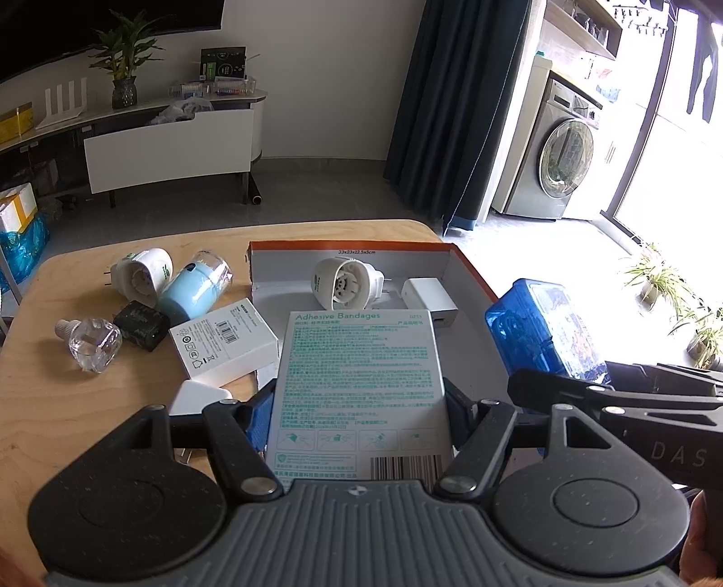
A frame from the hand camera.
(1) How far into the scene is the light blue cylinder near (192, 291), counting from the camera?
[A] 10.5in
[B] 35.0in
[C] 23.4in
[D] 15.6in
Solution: [A]
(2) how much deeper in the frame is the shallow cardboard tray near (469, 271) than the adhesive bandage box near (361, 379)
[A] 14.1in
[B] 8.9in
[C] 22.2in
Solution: [B]
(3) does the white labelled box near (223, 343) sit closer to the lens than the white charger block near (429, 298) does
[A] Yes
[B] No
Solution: [A]
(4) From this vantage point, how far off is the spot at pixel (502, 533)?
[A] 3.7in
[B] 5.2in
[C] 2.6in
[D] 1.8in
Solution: [D]
